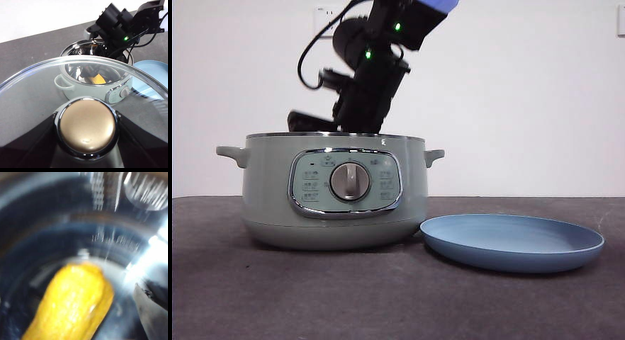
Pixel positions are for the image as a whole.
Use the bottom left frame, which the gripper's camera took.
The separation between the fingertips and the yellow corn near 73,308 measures 21 millimetres.
